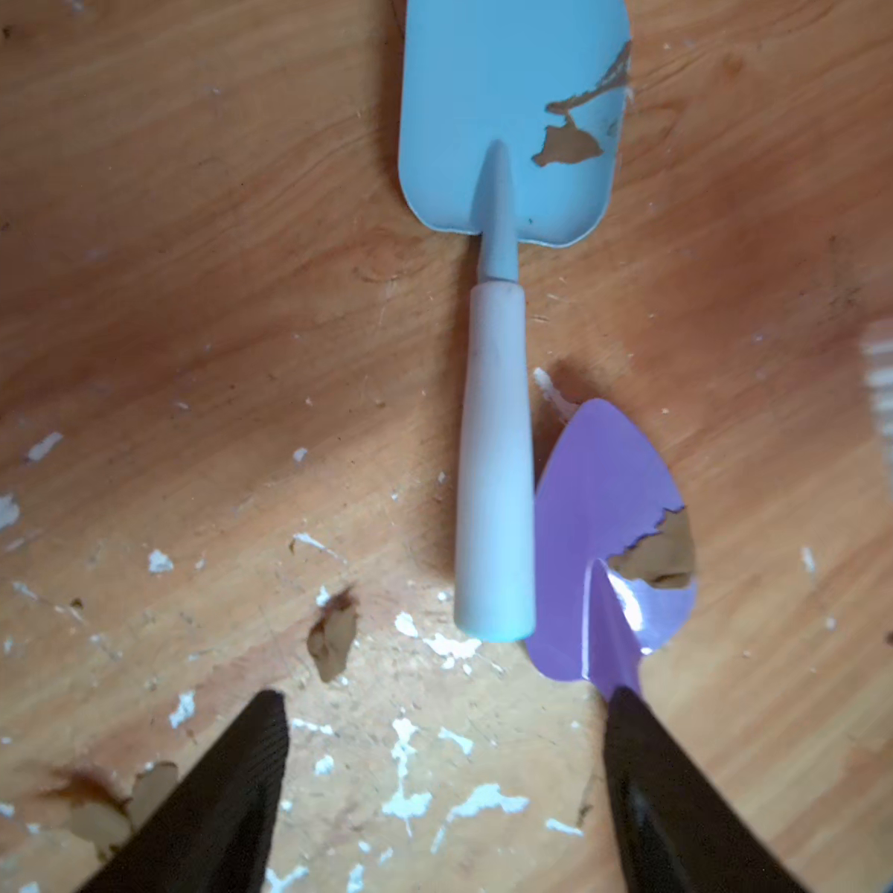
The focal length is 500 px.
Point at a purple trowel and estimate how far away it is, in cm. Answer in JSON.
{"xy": [605, 497], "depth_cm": 17.5}
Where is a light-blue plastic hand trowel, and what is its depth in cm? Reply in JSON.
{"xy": [516, 69], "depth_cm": 15.4}
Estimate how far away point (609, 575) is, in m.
0.186
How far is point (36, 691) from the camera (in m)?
0.144
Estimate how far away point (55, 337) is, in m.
0.137
